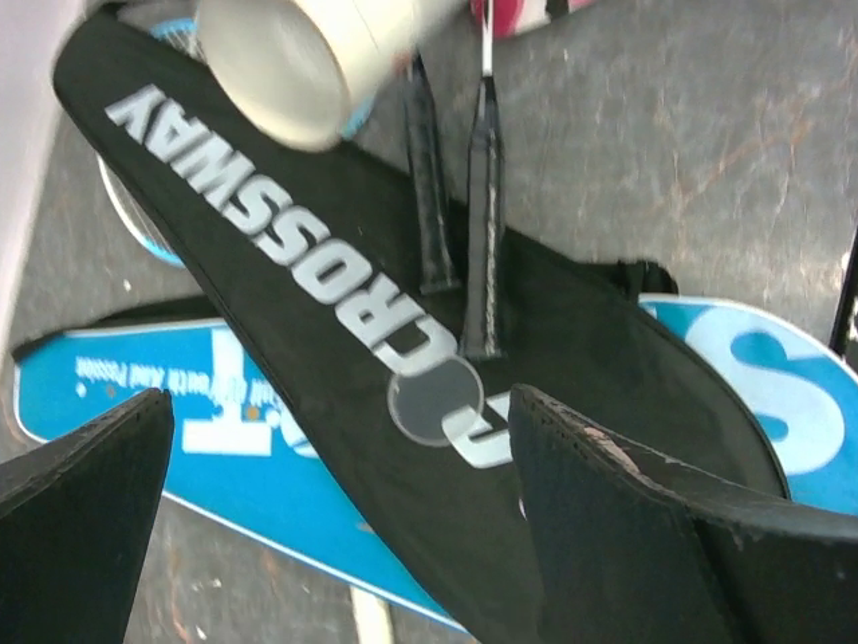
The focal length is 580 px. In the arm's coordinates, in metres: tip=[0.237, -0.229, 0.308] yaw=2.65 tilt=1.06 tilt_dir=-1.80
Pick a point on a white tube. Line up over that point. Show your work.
White tube: pixel (302, 54)
Where the gripper would land: (510, 392)
Error right in the picture ~ -0.023 m
Error up in the picture ~ 0.113 m
Picture right, in the arm's axes = (cos(yaw), sin(yaw)) = (cos(2.65), sin(2.65)) = (-0.882, 0.472)
Picture up, in the arm's axes = (-sin(yaw), cos(yaw)) = (-0.472, -0.882)
Move = error right * picture right + error up * picture up = -0.023 * (-0.882, 0.472) + 0.113 * (-0.472, -0.882) = (-0.033, -0.111) m
Goal = tip + move = (0.237, -0.229) + (-0.033, -0.111) = (0.204, -0.340) m
Distance to move = sqrt((-0.033)**2 + (-0.111)**2) = 0.116 m
Lined up before moving (within 0.02 m)? 0.116 >= 0.02, so no
